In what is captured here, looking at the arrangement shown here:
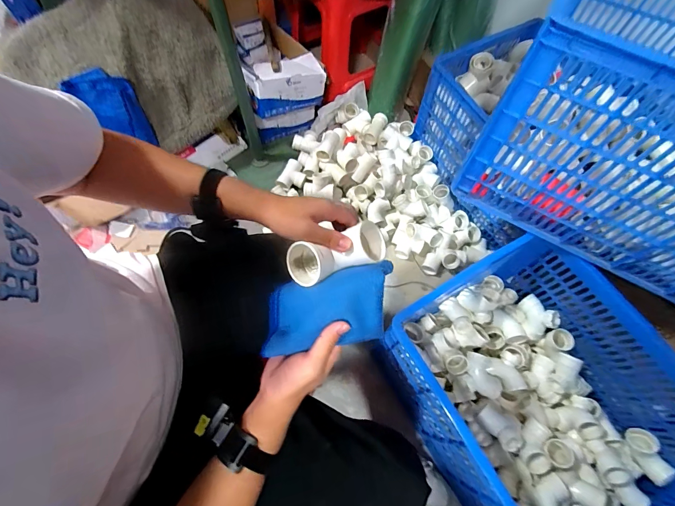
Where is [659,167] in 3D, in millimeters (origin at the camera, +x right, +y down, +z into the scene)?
(490, -129, 503)

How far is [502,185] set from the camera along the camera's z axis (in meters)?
0.71

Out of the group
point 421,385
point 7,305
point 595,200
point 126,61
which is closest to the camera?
point 7,305

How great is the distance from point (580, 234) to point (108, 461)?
33.54 inches

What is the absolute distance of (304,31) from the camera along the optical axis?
1444 millimetres

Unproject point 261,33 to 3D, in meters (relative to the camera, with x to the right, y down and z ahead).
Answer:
(-0.278, -0.803, 1.215)

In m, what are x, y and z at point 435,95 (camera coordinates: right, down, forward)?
(0.314, -0.502, 1.060)

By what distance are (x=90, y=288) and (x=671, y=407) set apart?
41.12 inches

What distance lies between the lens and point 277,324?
401mm

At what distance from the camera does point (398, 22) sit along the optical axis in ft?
3.85

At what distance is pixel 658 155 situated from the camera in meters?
0.49

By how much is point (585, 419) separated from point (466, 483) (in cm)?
32.4

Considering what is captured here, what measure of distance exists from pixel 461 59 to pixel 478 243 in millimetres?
603

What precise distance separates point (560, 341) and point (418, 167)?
703 millimetres

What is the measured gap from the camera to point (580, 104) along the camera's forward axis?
504 millimetres

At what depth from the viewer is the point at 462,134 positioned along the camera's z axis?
3.463ft

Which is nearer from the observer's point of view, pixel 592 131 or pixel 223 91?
pixel 592 131

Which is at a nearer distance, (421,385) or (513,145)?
(513,145)

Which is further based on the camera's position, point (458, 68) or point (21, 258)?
point (458, 68)

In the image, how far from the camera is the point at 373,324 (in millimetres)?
371

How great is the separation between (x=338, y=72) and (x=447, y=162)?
554 millimetres

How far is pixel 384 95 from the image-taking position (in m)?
1.31

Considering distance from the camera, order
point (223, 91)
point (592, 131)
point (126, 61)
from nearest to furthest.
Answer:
point (592, 131) < point (126, 61) < point (223, 91)
